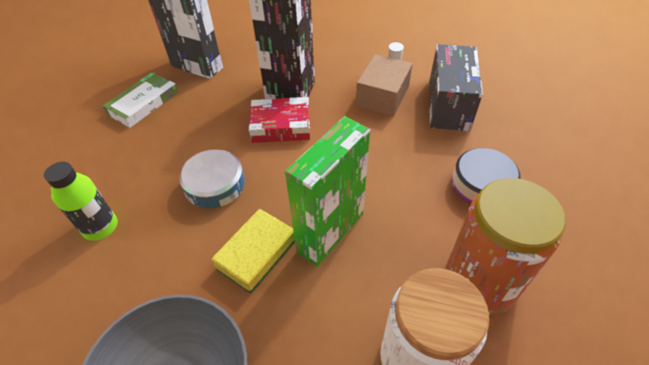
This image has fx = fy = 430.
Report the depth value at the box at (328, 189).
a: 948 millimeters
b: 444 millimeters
b
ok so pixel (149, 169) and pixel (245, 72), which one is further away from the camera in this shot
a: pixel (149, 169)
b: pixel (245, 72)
b
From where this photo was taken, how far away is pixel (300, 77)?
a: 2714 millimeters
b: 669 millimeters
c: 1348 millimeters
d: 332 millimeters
b
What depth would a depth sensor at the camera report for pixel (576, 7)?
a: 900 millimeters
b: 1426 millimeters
a
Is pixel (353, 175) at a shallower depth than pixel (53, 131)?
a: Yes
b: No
a
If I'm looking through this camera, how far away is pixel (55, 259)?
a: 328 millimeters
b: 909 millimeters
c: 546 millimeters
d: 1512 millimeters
c
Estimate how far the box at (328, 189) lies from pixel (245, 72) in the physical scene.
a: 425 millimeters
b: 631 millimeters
a
